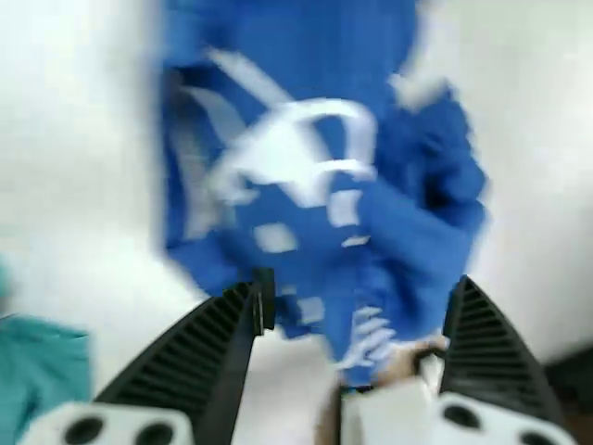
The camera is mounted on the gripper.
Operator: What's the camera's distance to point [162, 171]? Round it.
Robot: about 21 cm
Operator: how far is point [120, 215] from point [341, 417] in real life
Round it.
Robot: about 19 cm
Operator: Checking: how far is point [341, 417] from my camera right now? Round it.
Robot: about 28 cm
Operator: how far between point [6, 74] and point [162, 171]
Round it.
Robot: about 8 cm
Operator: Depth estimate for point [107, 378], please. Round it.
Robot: about 27 cm
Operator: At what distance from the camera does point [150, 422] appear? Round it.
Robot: about 7 cm
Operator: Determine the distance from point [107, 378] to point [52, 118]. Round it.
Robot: about 17 cm
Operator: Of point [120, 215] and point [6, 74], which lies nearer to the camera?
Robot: point [6, 74]
